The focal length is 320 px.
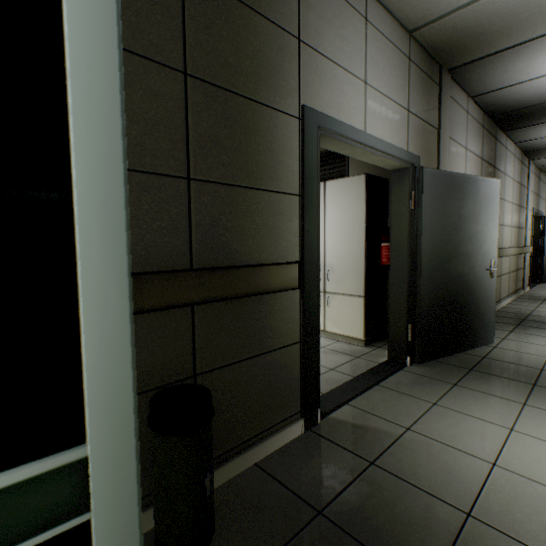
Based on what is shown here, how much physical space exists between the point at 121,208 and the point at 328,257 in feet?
12.6

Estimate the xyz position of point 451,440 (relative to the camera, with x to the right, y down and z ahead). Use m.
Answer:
(1.17, 1.10, 2.13)

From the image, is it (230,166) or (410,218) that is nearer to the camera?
(230,166)

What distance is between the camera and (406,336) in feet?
11.0

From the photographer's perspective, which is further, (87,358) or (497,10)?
(497,10)

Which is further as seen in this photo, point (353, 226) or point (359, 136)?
point (353, 226)

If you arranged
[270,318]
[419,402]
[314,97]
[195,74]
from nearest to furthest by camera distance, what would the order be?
[195,74] → [270,318] → [314,97] → [419,402]

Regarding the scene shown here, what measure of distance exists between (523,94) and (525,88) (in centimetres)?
20

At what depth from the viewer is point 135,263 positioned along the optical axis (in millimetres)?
1369

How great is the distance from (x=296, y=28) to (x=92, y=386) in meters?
2.30

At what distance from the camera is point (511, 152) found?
21.2 ft

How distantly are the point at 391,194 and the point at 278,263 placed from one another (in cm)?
204

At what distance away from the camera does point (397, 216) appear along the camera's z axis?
10.9 feet

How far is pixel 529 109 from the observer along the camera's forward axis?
15.8 ft

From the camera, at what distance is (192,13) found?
4.86ft

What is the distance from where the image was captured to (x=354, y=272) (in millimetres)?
3985

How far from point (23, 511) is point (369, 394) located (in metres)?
2.67

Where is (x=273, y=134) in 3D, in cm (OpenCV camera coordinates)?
(0, -83, 189)

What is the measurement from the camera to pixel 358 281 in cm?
396

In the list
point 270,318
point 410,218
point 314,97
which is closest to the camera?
point 270,318

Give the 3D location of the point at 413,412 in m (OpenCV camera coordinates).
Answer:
(1.08, 1.07, 2.47)

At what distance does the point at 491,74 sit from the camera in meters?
3.78

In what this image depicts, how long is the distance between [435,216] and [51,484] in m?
3.60
